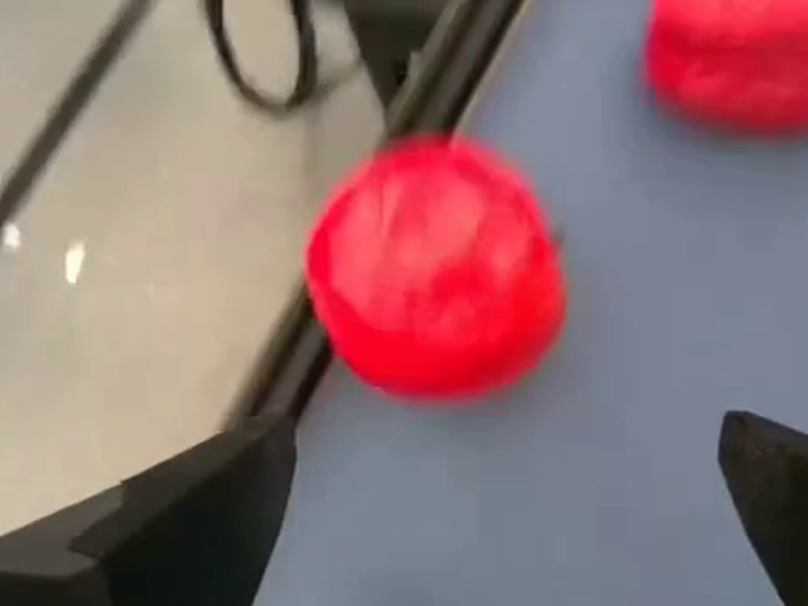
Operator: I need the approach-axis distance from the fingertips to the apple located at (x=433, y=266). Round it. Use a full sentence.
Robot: Counting only the direction the gripper points, the apple located at (x=433, y=266) is ahead of the jaw tips by 6 cm.
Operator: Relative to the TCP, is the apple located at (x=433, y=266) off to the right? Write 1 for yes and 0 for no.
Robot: 0
